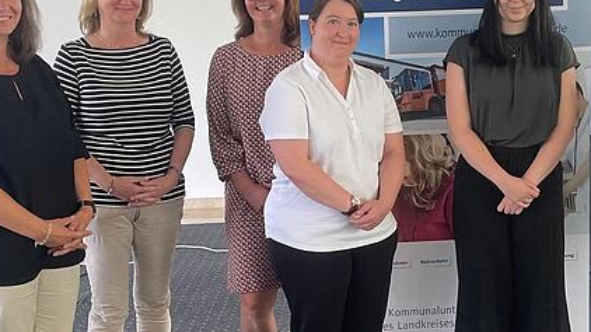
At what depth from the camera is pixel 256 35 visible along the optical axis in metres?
2.93

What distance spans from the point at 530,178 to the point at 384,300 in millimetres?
594

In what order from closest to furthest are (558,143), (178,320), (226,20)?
(558,143), (178,320), (226,20)

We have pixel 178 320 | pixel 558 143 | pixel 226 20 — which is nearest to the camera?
pixel 558 143

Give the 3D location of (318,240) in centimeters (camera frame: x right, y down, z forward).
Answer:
(7, 22, 253)

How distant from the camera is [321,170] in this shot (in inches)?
98.9

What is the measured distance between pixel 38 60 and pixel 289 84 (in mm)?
713

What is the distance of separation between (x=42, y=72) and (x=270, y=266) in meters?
0.98

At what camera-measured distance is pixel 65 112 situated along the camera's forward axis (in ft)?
8.26

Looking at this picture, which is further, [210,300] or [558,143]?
[210,300]

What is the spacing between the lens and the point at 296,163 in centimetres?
248

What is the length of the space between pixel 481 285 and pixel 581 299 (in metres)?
0.56

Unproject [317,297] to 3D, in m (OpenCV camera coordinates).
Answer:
(0.07, 0.39, 2.55)

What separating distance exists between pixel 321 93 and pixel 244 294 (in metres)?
0.83

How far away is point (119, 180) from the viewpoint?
2796 millimetres

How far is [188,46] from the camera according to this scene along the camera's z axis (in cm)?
621

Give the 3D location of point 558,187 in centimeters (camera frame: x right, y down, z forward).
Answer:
(83, 7, 263)

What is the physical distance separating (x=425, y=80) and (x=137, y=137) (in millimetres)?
964

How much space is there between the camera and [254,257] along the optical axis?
9.64 feet

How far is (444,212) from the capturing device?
2.93 m

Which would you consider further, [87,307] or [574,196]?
[87,307]

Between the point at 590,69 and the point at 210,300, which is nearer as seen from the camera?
the point at 590,69

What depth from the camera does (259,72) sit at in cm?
288
